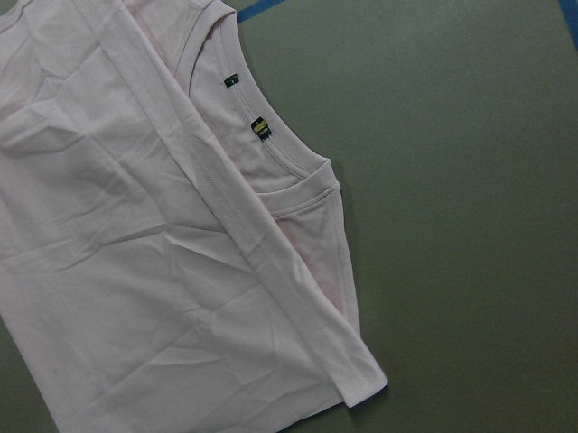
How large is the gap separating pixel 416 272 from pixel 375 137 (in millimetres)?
105

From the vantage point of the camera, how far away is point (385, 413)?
0.307 m

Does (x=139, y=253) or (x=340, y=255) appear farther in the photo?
(x=139, y=253)

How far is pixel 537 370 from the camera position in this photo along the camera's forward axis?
10.90 inches

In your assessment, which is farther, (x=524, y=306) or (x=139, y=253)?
(x=139, y=253)

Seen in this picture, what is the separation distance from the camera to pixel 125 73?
383mm

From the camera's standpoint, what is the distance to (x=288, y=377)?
0.330 meters

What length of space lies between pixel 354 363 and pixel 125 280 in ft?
0.705

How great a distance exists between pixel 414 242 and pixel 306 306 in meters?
0.096

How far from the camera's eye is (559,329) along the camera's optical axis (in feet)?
0.897

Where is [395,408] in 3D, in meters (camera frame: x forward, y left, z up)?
(0.305, -0.077, -0.141)

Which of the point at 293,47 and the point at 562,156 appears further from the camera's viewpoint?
the point at 293,47

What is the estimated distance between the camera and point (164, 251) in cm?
36.8

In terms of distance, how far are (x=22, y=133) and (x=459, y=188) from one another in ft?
1.369

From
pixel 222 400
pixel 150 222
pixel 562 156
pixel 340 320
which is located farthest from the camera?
pixel 150 222

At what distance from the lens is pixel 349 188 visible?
0.319 m

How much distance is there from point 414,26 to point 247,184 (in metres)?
0.175

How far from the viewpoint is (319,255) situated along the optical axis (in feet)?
1.065

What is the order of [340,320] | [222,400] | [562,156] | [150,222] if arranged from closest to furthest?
[562,156] → [340,320] → [222,400] → [150,222]

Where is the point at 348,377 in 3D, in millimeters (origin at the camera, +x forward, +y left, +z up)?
(315, -44, -123)

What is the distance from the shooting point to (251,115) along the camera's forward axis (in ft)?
1.131

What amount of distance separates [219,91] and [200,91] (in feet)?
0.059

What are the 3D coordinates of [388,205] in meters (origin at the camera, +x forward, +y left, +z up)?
(0.310, -0.073, 0.007)
